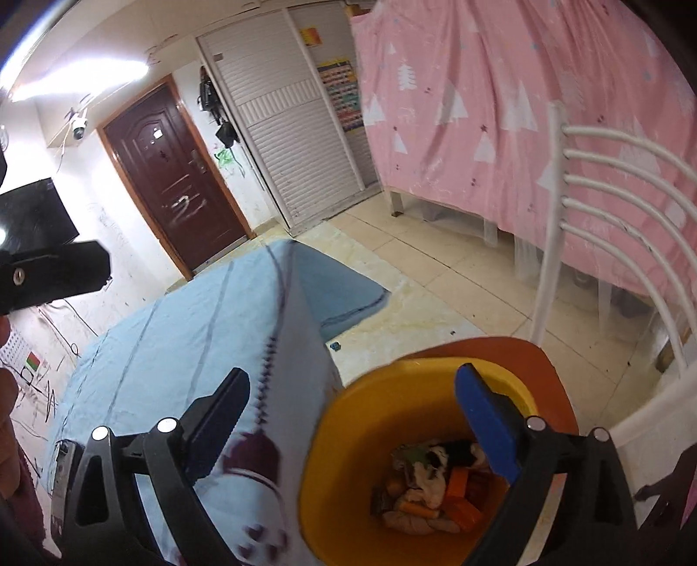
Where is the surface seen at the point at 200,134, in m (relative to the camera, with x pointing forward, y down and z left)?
(1.885, -1.533, 1.411)

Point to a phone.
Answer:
[61, 479]

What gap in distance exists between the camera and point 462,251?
136.8 centimetres

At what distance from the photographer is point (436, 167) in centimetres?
125.3

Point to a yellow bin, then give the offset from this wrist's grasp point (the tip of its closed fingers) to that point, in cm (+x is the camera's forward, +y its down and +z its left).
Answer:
(336, 440), offset (12.9, 11.7, 1.6)

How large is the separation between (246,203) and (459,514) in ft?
9.241

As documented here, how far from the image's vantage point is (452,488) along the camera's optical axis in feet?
0.896

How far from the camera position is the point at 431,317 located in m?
1.139

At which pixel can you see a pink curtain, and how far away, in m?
(501, 109), 0.760 m

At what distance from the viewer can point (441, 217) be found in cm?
162.6

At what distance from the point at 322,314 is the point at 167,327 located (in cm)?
23.5

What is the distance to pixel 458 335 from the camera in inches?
40.17

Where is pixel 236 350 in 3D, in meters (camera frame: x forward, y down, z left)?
(0.203, 0.044, 0.093)

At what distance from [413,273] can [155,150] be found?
2.584m

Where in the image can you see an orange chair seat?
[532,353]

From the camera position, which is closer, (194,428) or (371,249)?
(194,428)

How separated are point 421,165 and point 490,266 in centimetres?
66.7

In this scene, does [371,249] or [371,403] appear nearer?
[371,403]

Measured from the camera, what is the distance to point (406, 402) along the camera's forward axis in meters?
0.301

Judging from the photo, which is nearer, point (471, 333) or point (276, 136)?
point (471, 333)

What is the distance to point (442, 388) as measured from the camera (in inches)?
10.60
